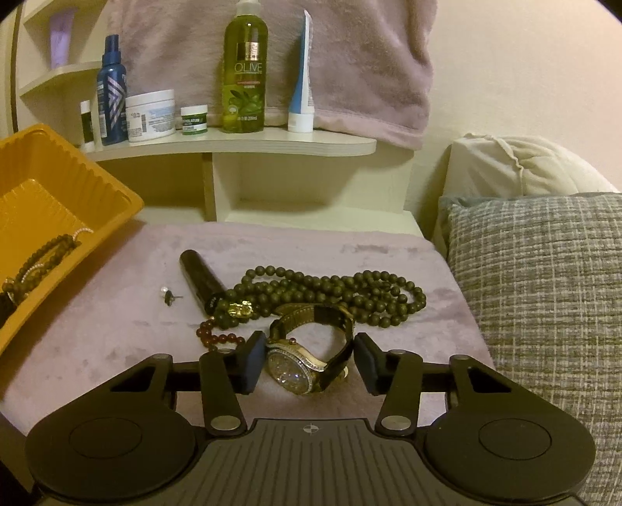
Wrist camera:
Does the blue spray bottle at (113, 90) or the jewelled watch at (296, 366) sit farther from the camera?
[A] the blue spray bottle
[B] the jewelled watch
A
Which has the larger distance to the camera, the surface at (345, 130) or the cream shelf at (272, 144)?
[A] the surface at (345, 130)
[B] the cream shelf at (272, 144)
A
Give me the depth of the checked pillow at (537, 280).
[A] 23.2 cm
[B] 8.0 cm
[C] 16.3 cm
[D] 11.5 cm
C
